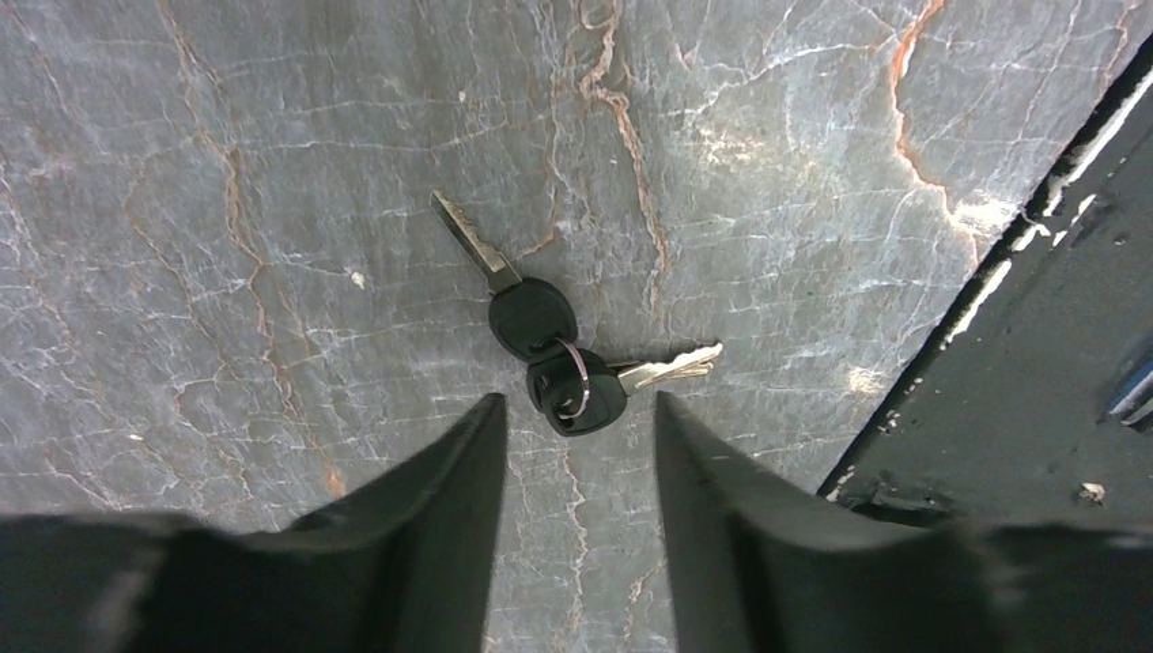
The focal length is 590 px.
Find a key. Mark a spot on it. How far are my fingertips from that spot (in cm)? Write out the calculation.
Where the fingertips would meet: at (578, 402), depth ≈ 14.9 cm
Key: at (554, 380), depth ≈ 16.6 cm
Forward = object depth - fingertip depth = 16.6 - 14.9 = 1.7 cm
Right of the fingertips ≈ -0.7 cm
Down from the fingertips ≈ -0.4 cm
Total distance = √(forward² + right² + down²) = √(1.7² + (-0.7)² + (-0.4)²) = 1.9 cm
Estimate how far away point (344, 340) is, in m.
0.170
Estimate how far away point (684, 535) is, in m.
0.093
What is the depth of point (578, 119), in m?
0.134
